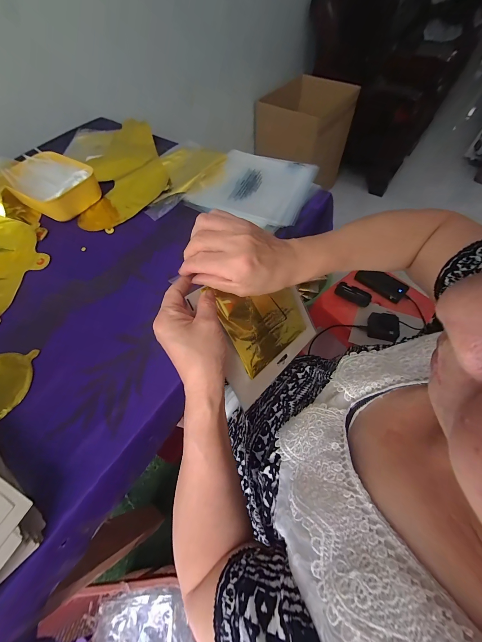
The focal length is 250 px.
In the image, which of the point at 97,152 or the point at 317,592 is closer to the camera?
the point at 317,592

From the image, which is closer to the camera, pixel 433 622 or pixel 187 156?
pixel 433 622

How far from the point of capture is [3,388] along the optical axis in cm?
36.7

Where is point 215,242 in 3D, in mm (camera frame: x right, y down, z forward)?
(-26, -80, 250)

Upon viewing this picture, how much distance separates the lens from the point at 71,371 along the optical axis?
440mm

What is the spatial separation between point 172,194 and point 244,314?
37.1cm

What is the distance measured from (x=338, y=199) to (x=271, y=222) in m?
1.860

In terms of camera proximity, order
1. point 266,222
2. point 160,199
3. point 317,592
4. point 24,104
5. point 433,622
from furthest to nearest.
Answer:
point 24,104 → point 160,199 → point 266,222 → point 317,592 → point 433,622

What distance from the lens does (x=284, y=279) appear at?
0.911 ft

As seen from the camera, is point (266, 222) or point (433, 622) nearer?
point (433, 622)

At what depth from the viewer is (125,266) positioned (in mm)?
521

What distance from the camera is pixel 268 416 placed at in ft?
1.323

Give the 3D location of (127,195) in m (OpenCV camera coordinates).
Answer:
(-0.259, -0.286, 0.566)

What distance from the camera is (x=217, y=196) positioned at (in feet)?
1.750

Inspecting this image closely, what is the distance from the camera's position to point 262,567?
0.680 ft

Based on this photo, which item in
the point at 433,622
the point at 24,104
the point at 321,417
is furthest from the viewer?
the point at 24,104

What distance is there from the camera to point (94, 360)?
0.473 metres

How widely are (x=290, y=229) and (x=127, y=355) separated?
1.232ft

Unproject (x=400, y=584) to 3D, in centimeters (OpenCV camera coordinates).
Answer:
(8.6, 14.2, 13.4)

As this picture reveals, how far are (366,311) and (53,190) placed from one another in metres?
0.898

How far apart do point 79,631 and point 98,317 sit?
2.908ft

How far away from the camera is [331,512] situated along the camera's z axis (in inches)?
7.11

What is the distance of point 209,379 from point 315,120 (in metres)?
1.794
